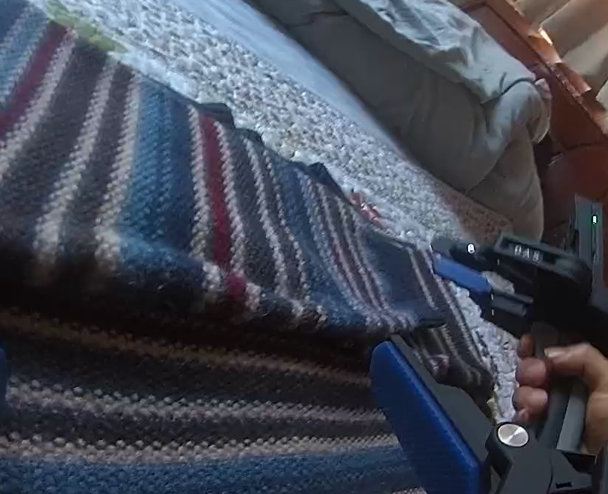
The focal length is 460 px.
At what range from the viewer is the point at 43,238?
0.401 feet

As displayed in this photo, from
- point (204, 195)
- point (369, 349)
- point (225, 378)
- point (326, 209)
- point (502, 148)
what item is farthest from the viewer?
point (502, 148)

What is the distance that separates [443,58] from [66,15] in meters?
0.738

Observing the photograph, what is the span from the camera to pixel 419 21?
819 millimetres

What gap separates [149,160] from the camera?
200 mm

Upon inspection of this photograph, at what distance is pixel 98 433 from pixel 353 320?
0.516 ft

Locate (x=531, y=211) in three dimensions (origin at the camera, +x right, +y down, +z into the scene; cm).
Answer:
(58.5, -7.5, 104.9)

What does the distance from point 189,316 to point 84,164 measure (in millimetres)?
74

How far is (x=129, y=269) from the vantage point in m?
0.145

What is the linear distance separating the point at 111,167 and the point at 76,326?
0.072 m

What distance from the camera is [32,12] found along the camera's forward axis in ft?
0.613

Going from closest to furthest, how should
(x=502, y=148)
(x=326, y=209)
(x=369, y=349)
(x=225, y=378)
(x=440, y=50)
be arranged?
(x=225, y=378)
(x=369, y=349)
(x=326, y=209)
(x=440, y=50)
(x=502, y=148)

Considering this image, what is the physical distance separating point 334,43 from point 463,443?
79.2 cm

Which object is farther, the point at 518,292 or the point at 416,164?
the point at 416,164

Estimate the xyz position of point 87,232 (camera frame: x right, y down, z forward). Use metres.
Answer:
(-0.071, -0.004, 0.138)

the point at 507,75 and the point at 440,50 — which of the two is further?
the point at 507,75

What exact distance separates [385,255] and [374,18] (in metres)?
0.547

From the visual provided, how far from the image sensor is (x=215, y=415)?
16.8cm

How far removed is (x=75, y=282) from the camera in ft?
0.427

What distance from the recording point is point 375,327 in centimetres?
26.6

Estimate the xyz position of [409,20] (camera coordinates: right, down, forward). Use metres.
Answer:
(0.232, -0.437, 0.813)

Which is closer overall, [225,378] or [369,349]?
[225,378]

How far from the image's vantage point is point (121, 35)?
0.312 m
